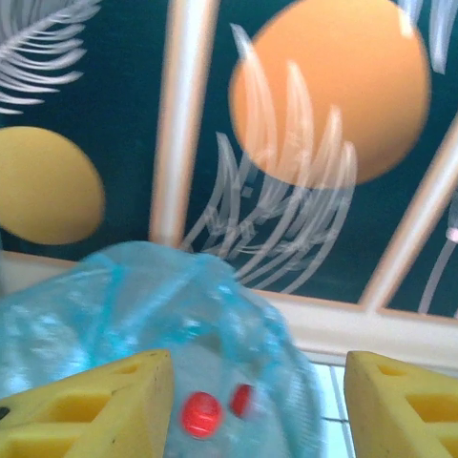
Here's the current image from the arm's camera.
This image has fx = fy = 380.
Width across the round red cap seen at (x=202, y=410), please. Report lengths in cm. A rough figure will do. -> ~3 cm.
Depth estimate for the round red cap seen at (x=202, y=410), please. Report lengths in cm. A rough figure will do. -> ~28 cm.
